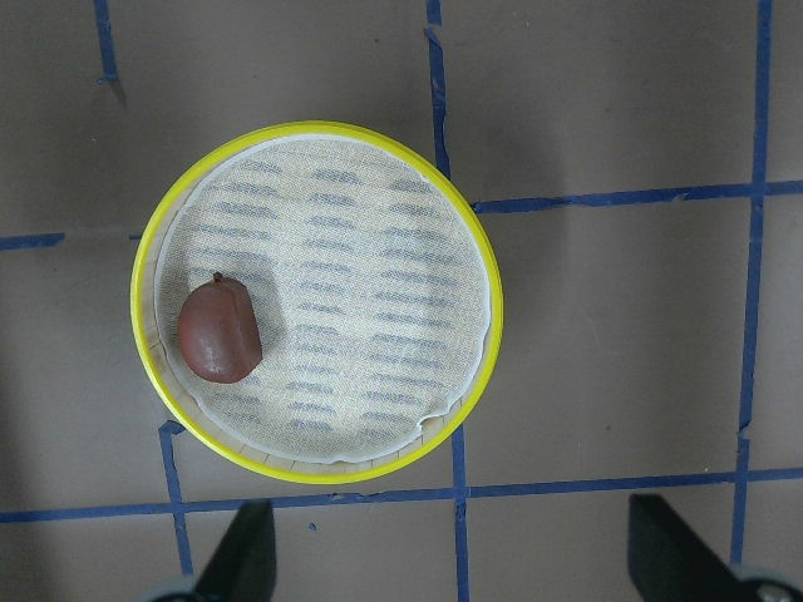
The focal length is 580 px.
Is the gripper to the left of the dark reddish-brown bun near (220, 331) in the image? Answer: nope
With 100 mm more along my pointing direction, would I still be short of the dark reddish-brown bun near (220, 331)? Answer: yep
